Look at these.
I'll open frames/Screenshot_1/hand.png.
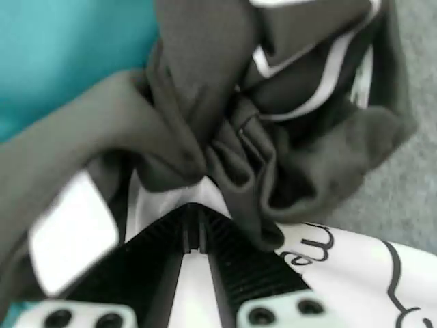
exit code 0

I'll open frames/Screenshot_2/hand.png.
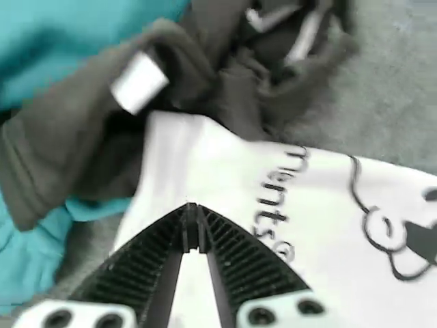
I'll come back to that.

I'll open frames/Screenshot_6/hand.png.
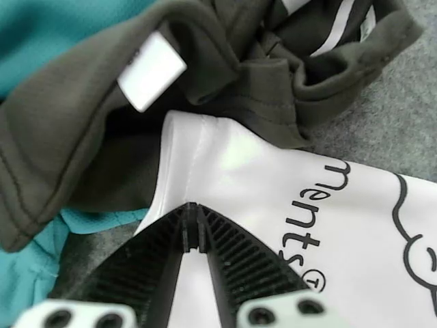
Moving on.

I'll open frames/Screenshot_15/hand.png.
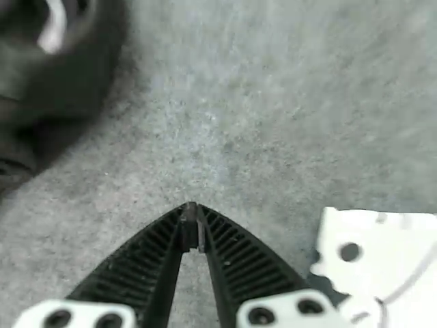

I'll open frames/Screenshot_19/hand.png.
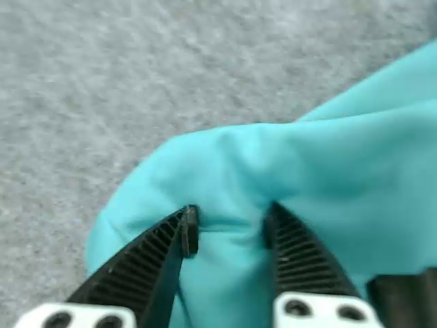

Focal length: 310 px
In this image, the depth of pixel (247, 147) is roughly 4.3 in.
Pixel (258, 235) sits 4.5 in from the camera.
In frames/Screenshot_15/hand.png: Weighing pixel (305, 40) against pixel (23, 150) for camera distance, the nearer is pixel (23, 150).
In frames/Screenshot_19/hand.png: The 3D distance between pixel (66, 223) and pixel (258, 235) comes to 3.0 in.
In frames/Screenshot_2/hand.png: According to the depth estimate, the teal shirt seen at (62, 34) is 4.6 in from the camera.
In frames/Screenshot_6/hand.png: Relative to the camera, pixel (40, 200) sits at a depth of 3.5 in.
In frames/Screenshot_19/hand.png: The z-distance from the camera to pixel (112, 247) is 4.6 in.
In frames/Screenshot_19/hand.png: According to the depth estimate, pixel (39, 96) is 4.4 in from the camera.
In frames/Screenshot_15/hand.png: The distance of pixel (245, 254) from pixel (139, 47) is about 4.1 in.
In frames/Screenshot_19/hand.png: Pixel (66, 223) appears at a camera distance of 4.9 in.
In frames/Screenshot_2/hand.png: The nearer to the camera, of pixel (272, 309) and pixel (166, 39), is pixel (272, 309).
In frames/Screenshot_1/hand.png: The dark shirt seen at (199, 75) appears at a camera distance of 3.0 in.
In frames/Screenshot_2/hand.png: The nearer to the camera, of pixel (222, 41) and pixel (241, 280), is pixel (241, 280).
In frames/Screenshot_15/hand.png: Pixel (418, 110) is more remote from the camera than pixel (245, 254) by 2.6 in.
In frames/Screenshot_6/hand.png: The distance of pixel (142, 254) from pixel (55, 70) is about 2.2 in.
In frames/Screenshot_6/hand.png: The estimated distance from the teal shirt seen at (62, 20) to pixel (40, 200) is 2.2 in.
